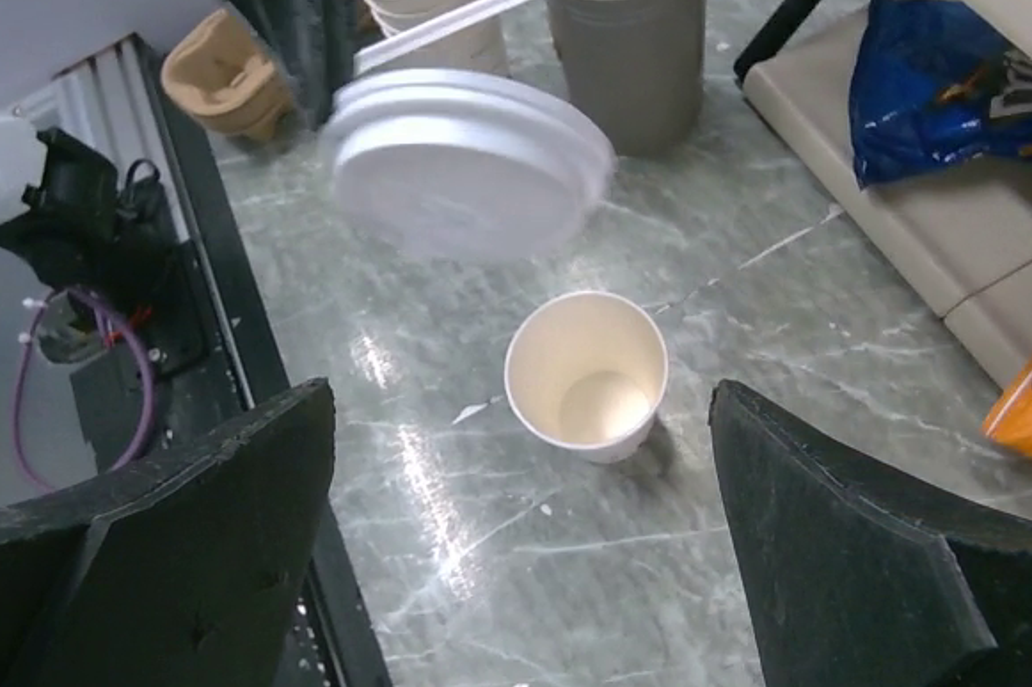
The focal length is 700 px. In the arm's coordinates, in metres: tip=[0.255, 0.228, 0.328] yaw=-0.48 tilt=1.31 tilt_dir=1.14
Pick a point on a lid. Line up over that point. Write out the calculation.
Lid: pixel (457, 164)
Spot straight below the gripper: (636, 552)
Gap right in the picture ≈ -0.021 m
Gap up in the picture ≈ 0.069 m
Picture right, in the arm's axes = (cos(yaw), sin(yaw)) = (cos(-0.48), sin(-0.48)) = (0.887, -0.462)
Picture up, in the arm's axes = (-sin(yaw), cos(yaw)) = (0.462, 0.887)
Move = gap right * picture right + gap up * picture up = -0.021 * (0.887, -0.462) + 0.069 * (0.462, 0.887) = (0.013, 0.071) m
New position = tip + move = (0.255, 0.228) + (0.013, 0.071) = (0.268, 0.299) m
Distance to move = sqrt(0.013^2 + 0.071^2) = 0.072 m
Already lined up (within 0.02 m)? 0.072 >= 0.02, so no
